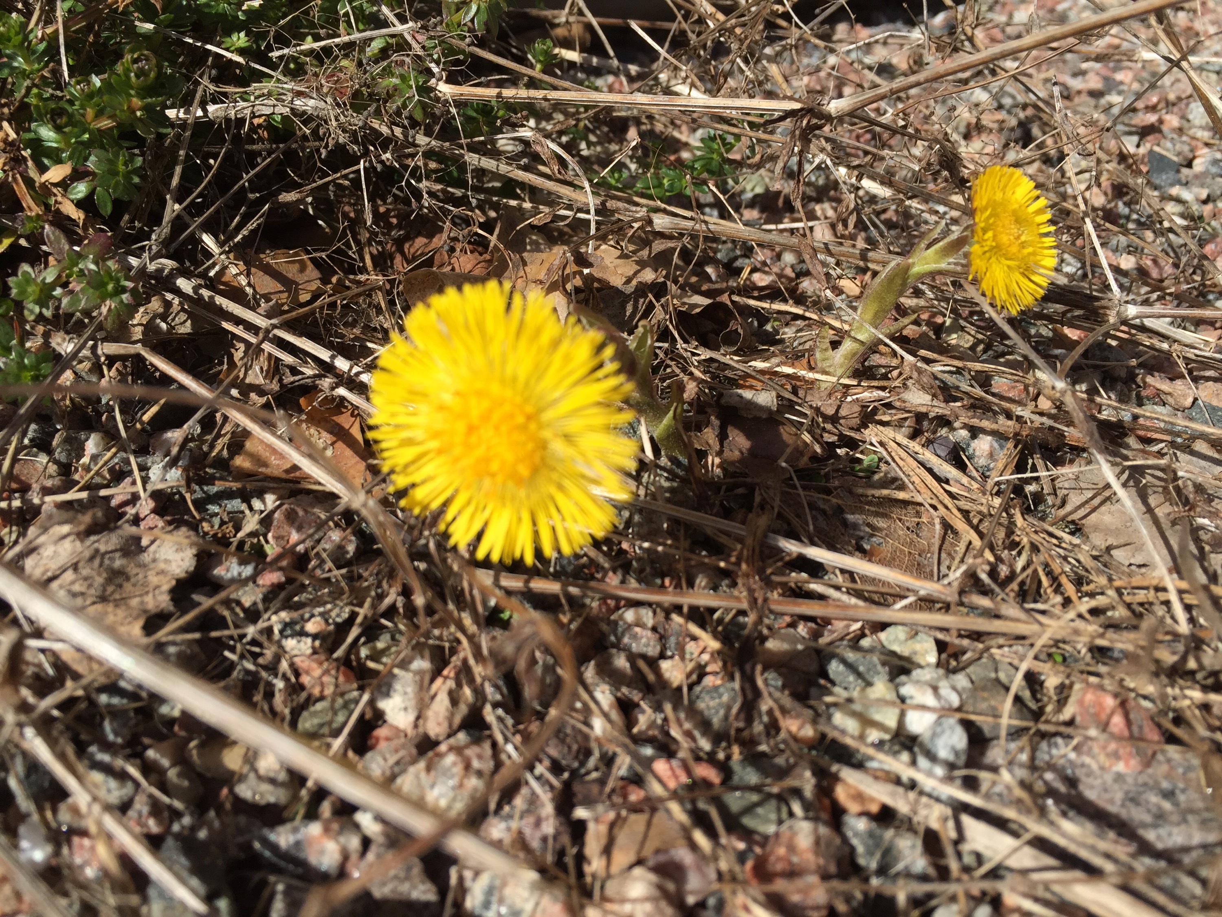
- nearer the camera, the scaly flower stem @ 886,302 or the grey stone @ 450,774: The grey stone
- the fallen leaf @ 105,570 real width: 2.0 cm
